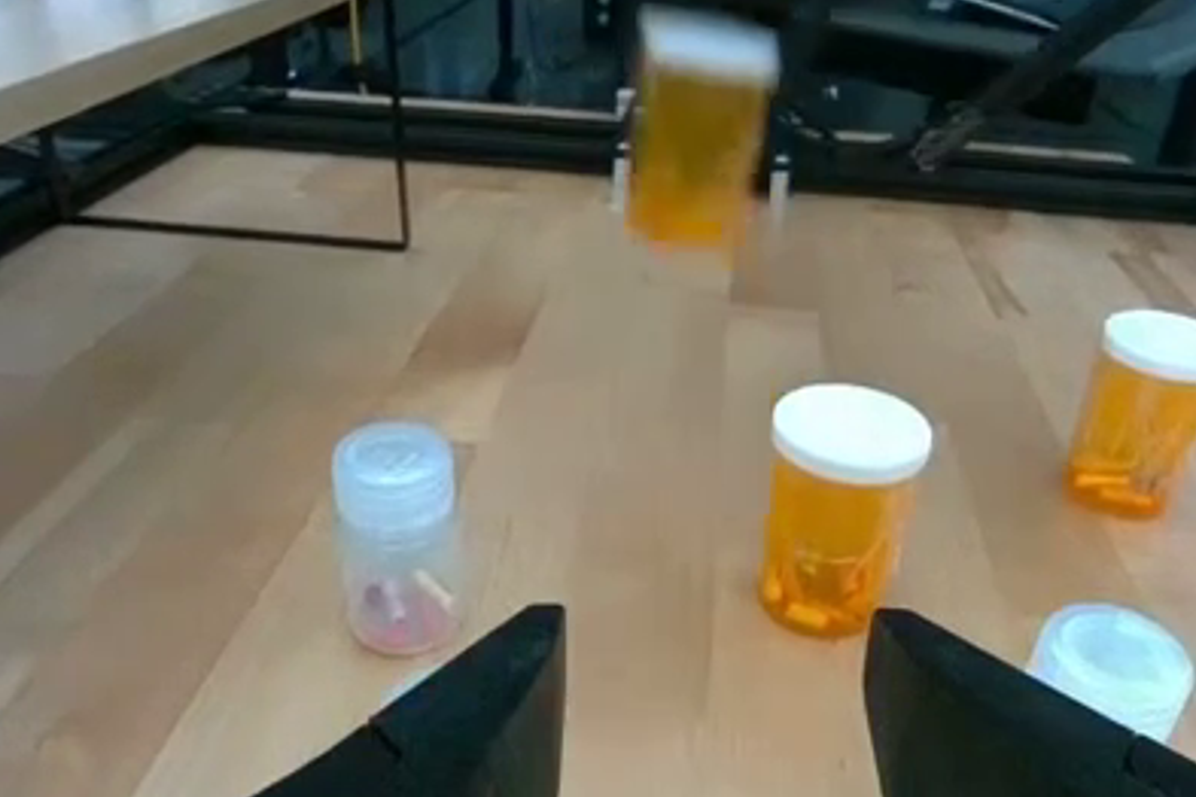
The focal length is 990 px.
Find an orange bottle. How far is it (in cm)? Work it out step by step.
Location: (1167, 357)
Edge pixels: (1123, 516), (1179, 317)
Size in pixels = √((1179 − 1123)² + (516 − 317)²) = 207 px
Physical size ≈ 7.5 cm
Distance from the camera = focal length × physical size ÷ size in pixels = 990 × 7.5 ÷ 207 = 35.9 cm
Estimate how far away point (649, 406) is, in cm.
42.3
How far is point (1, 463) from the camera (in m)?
0.359
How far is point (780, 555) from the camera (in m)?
0.302
